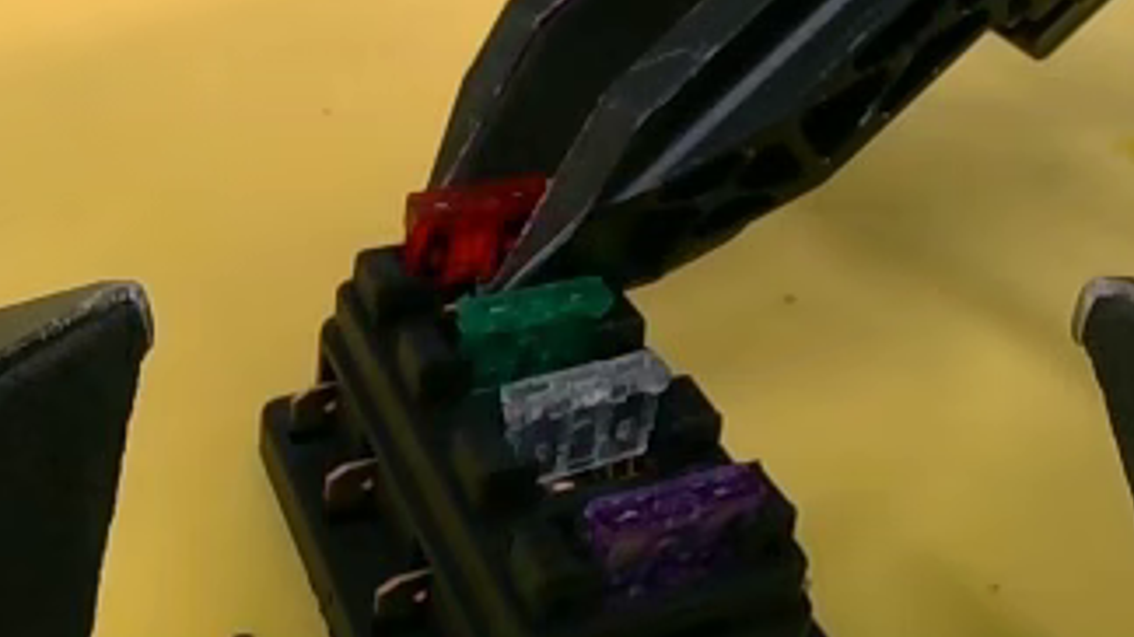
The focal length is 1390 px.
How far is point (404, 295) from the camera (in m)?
0.164
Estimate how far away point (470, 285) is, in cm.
16.7
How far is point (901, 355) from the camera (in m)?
0.215
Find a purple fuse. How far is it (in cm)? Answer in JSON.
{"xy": [656, 537], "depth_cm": 13.6}
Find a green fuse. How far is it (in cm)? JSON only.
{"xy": [516, 334], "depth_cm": 15.4}
